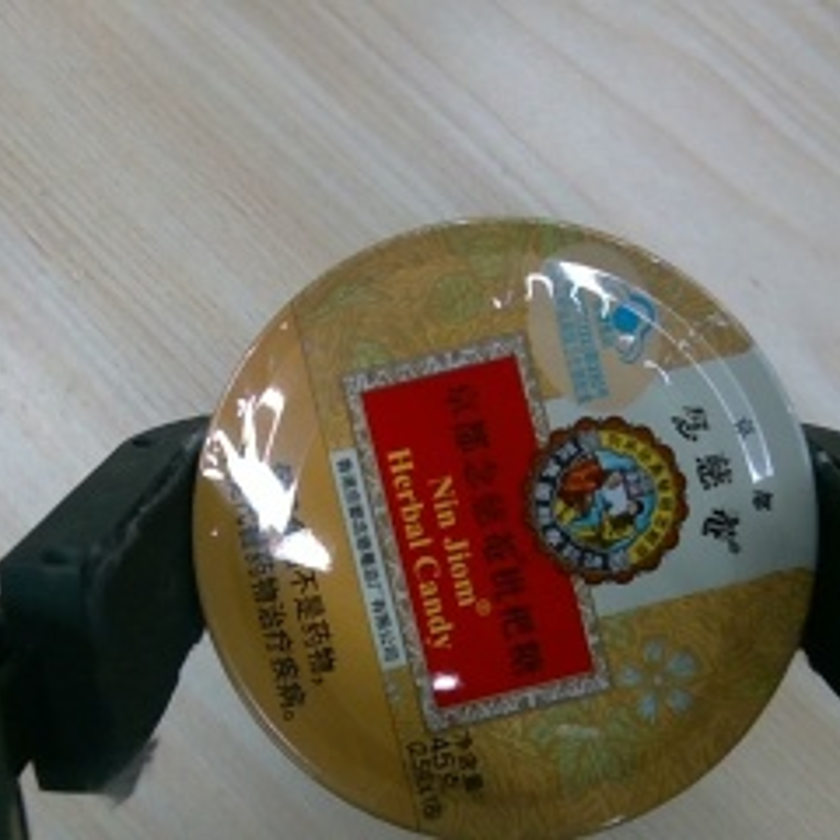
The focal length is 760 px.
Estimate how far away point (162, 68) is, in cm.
15.5
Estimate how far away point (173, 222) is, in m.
0.152
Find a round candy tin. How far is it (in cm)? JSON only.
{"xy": [505, 526], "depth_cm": 7.3}
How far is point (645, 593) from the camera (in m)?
0.073
